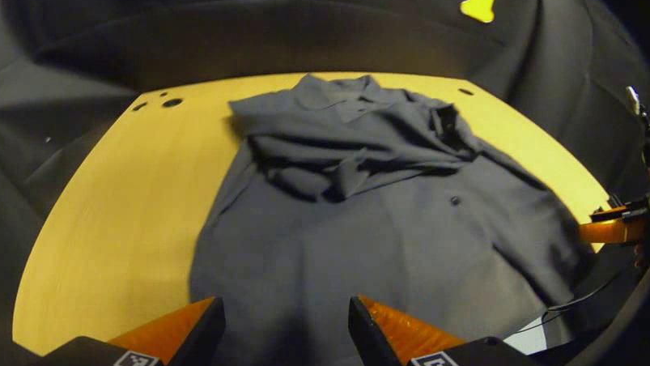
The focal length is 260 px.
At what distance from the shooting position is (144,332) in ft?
0.24

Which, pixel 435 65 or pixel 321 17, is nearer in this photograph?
pixel 321 17

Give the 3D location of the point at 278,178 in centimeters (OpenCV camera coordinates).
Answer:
(-5.4, -0.6, 29.7)

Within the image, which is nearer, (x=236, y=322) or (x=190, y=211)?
(x=236, y=322)

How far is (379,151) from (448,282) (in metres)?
0.18

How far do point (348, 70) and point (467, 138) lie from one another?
1.698ft

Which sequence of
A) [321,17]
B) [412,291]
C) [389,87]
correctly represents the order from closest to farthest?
[412,291]
[321,17]
[389,87]

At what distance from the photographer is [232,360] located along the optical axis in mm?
143

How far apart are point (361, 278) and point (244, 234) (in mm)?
122

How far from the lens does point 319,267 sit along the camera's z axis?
0.22m

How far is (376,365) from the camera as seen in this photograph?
0.08 metres

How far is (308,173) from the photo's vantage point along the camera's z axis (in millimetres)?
289

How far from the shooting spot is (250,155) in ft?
1.07

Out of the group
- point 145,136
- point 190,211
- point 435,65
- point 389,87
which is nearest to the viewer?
point 190,211

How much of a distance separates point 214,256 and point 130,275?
0.317 feet

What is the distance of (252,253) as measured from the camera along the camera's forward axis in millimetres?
225

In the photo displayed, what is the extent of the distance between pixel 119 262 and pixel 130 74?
0.59 m

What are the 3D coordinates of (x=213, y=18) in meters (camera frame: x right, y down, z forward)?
(-0.240, -0.442, 0.447)

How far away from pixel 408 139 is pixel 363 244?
7.02 inches

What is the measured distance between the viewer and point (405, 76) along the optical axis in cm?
72.3

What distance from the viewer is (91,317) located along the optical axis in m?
0.14

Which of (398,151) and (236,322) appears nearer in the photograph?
(236,322)

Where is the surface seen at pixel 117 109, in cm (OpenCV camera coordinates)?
(-56.9, -24.4, 52.7)
